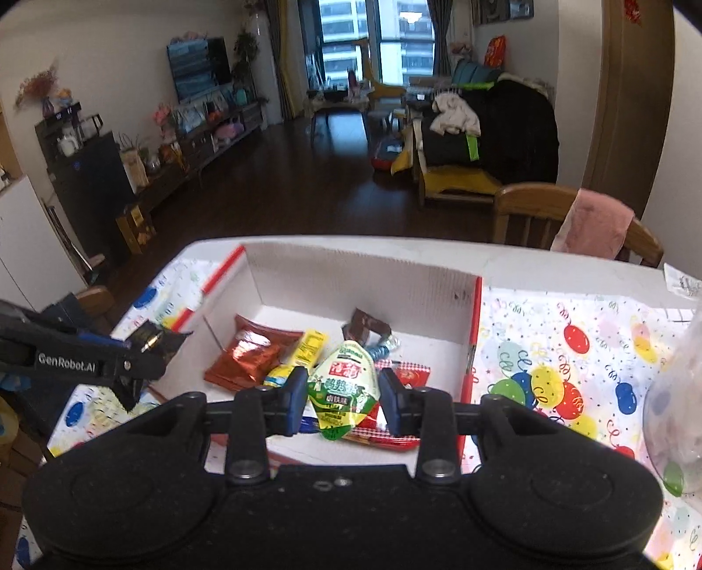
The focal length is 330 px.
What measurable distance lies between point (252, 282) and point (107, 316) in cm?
42.2

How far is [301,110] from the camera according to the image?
419.9 cm

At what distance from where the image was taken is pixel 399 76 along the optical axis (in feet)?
12.508

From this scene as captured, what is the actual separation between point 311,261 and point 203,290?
0.127 meters

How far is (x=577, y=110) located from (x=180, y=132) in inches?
132.12

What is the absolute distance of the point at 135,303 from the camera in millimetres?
493

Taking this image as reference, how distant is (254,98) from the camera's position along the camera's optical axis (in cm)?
371.9

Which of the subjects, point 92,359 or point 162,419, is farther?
point 92,359

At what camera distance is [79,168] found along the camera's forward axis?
1.440m

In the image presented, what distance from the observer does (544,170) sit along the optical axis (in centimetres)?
153.1

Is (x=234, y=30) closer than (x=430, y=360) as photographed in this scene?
No

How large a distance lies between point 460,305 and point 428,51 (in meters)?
4.759

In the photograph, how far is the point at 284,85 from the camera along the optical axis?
3.885 m

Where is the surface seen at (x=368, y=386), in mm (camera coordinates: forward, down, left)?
(142, 39, -10)

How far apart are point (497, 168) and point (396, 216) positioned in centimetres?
69.2

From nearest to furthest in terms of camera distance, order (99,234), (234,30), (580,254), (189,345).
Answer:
1. (189,345)
2. (580,254)
3. (99,234)
4. (234,30)

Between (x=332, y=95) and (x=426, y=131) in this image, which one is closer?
(x=426, y=131)

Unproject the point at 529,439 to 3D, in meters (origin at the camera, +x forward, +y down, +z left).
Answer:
(0.061, 0.032, -0.042)

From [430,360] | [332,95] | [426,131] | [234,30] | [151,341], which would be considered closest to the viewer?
[151,341]

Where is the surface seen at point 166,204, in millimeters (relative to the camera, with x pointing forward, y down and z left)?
(2582, -860, 1621)

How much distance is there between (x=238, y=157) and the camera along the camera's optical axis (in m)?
3.222

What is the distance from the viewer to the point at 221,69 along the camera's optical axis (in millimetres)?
3114

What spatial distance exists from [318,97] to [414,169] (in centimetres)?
173.6
